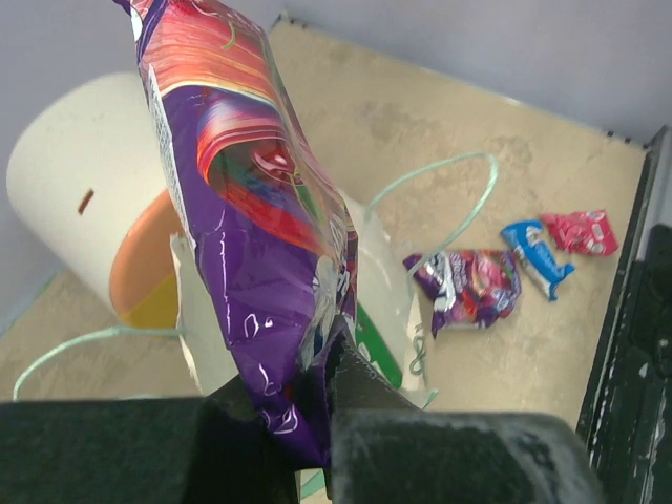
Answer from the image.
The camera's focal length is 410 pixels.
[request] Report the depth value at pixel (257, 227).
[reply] 0.083 meters.
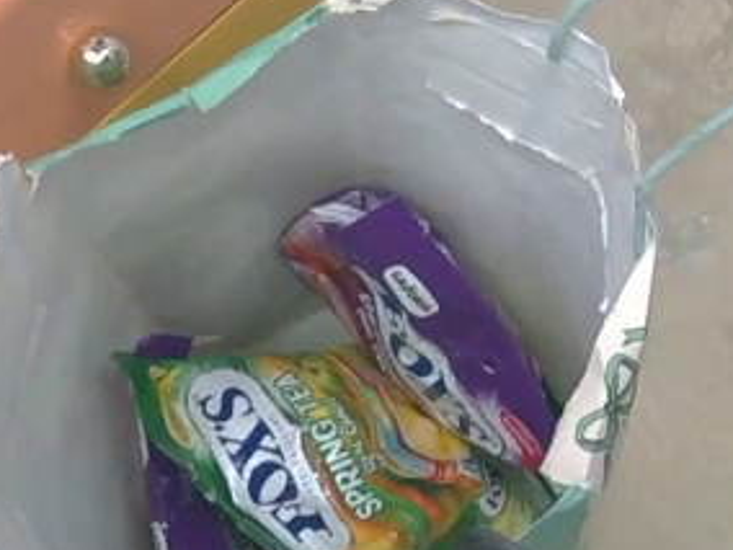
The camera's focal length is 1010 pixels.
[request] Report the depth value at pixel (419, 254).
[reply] 0.332 meters.
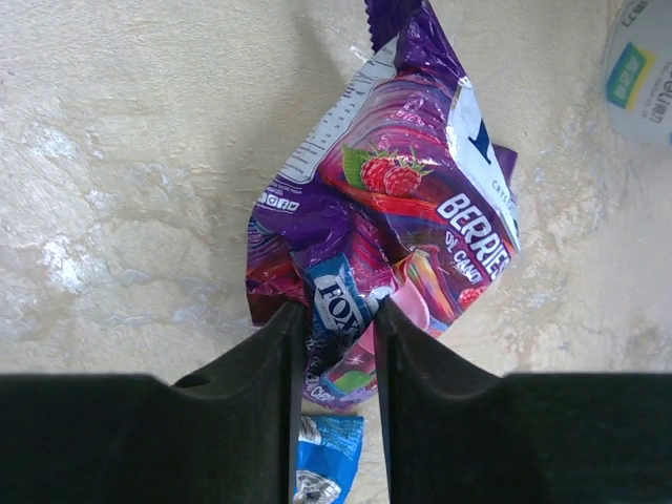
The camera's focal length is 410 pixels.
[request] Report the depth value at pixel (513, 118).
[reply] 0.204 meters.
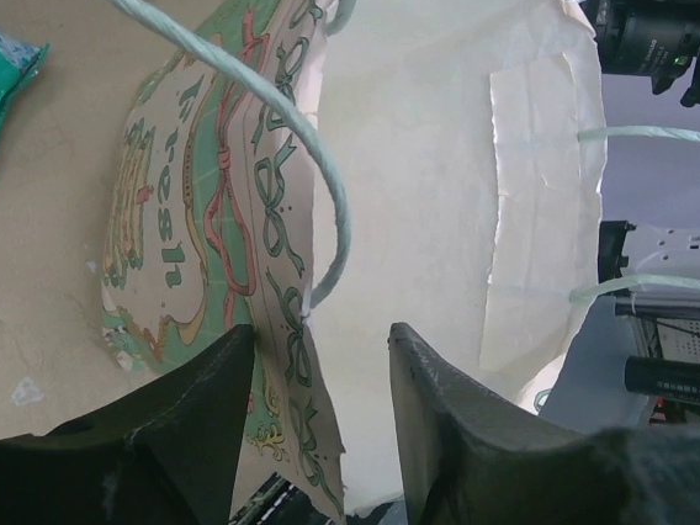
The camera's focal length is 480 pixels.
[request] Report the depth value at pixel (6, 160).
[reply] 0.284 meters.
